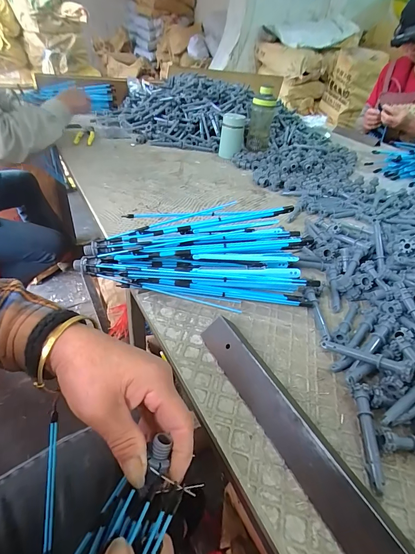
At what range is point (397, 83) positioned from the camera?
125.9 cm

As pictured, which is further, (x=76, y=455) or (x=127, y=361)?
(x=76, y=455)

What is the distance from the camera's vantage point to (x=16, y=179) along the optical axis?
3.634 ft

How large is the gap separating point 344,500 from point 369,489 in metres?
0.039

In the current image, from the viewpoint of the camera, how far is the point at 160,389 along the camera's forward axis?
216 mm

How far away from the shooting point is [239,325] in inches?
15.24

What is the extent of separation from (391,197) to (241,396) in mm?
661

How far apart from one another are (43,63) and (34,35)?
163mm

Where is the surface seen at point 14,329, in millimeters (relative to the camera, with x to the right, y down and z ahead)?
(-142, 38, 225)

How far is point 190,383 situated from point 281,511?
0.431 feet

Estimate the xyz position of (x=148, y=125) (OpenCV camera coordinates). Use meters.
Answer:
(-0.190, -0.490, 0.986)

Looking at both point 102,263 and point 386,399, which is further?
point 102,263

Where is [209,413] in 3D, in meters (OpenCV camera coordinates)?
(0.002, 0.132, 0.296)

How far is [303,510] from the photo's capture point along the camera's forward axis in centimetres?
24.1

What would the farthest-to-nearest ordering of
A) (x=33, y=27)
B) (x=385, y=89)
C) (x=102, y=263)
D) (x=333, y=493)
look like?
(x=33, y=27) → (x=385, y=89) → (x=102, y=263) → (x=333, y=493)

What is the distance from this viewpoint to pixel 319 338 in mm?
386

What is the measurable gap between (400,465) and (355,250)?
1.025 feet

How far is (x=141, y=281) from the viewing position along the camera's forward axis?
1.348 feet

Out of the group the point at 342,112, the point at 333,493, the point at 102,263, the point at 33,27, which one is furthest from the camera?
the point at 342,112

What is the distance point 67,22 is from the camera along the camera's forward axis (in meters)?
1.782

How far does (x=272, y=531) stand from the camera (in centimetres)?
22.8

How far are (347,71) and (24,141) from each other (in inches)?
94.60

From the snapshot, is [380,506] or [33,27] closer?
[380,506]
